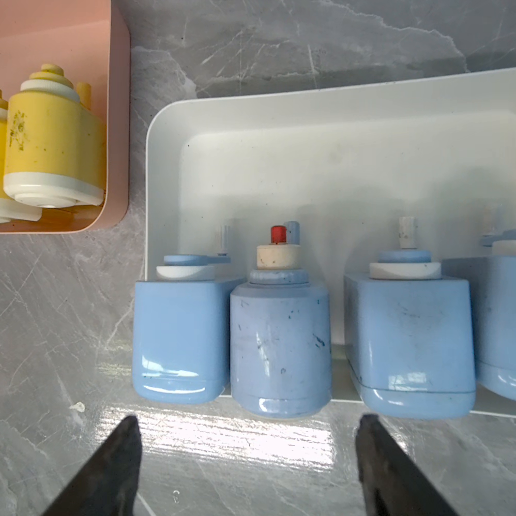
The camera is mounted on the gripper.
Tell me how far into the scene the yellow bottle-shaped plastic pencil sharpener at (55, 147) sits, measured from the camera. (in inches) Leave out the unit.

8.5

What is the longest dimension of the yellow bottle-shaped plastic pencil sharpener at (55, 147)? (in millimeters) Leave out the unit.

90

